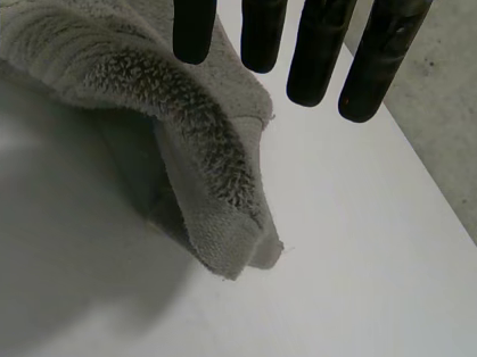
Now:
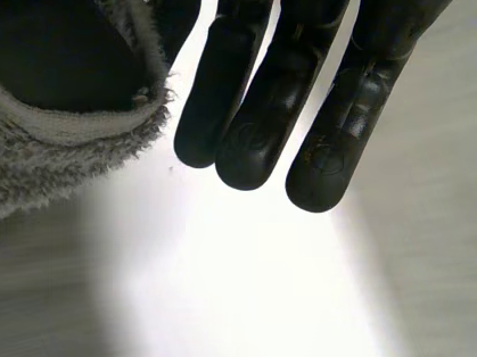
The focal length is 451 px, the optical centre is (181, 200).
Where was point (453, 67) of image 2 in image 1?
out of view
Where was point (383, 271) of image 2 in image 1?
[454, 210]
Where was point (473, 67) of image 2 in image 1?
out of view
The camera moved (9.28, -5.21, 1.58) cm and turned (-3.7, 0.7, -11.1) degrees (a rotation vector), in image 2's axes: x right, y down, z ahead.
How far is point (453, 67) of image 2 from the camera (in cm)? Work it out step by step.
Match in image 1: out of view, so can't triangulate
Estimated depth ≈ 52.8 cm
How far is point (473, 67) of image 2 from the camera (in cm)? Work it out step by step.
Match in image 1: out of view, so can't triangulate
Estimated depth ≈ 51.6 cm
